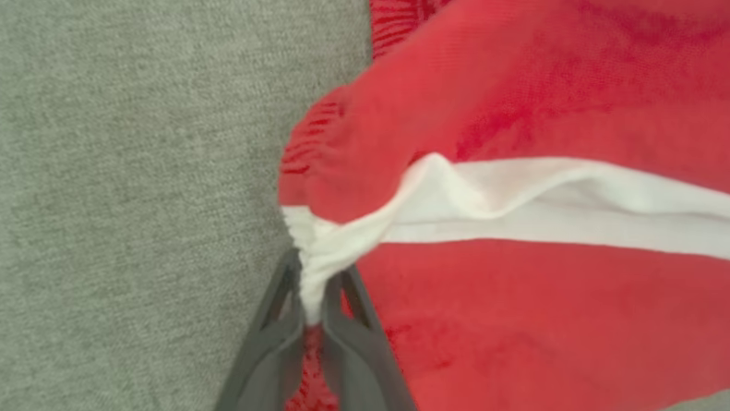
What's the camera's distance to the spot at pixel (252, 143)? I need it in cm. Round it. Its depth is about 11 cm.
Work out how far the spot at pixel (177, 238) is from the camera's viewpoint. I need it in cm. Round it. Around 10 cm.
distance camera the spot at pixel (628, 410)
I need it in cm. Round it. Looks like 14 cm.
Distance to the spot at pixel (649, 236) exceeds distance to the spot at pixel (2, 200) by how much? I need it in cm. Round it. The spot at pixel (649, 236) is 5 cm farther back.
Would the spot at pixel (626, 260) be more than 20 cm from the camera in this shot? no
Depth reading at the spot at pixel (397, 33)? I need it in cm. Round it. Roughly 11 cm.
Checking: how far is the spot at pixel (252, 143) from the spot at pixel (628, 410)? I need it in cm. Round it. They're about 14 cm apart.
